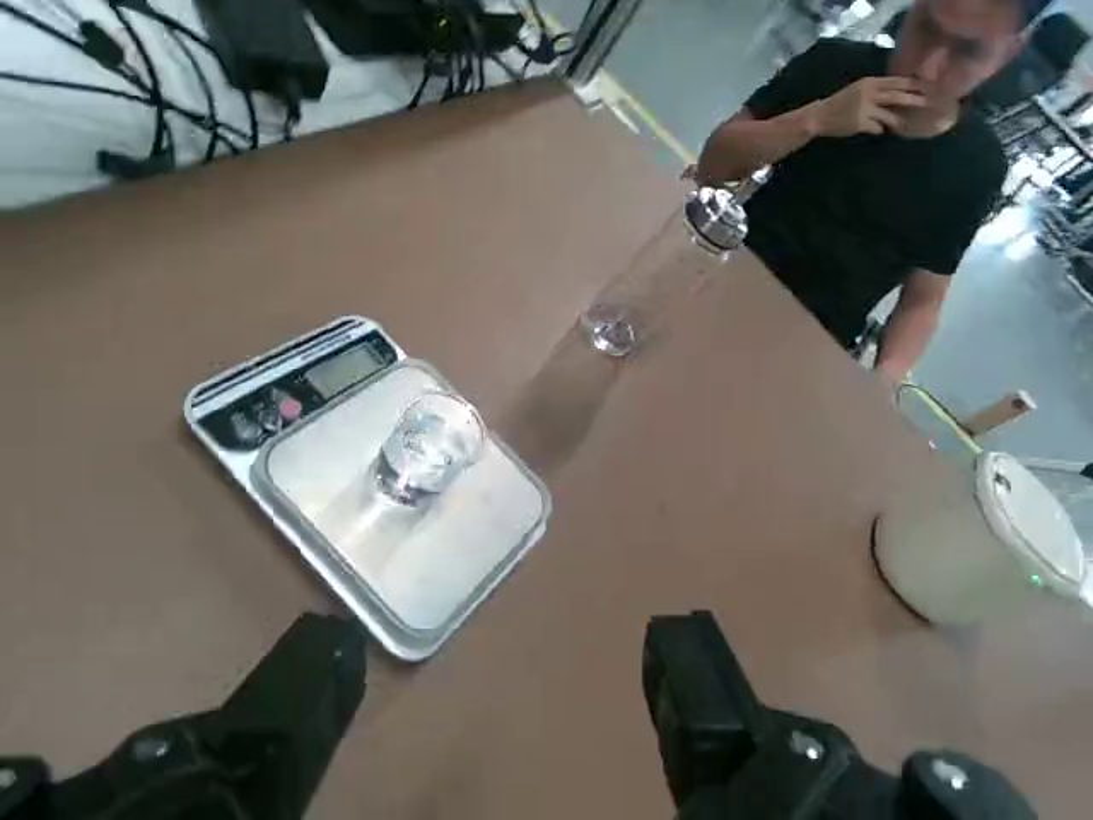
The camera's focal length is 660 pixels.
**Would tapping the scale at 361,479 from the left move it closer to the middle of the image?**
yes

**Would pulling the person at 871,164 to the left bring it closer to the centre of the photo?**
yes

